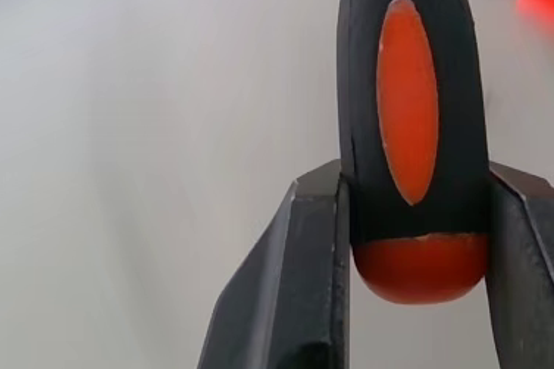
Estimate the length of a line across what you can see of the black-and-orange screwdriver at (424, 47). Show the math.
Real span ≈ 2.0 cm
Edges: (339, 55), (475, 43)
Span in the image = √((475 - 339)² + (55 - 43)²) = 137 px
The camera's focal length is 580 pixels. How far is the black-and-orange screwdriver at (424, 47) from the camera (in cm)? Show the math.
Depth = focal length · real span / span in the image = 580 · 2.0 / 137 = 8.5 cm
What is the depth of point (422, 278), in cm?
8.1
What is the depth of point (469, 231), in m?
0.08
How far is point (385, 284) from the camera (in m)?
0.08
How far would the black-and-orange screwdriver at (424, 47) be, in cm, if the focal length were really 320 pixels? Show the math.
Depth = focal length · real span / span in the image = 320 · 2.0 / 137 = 4.7 cm
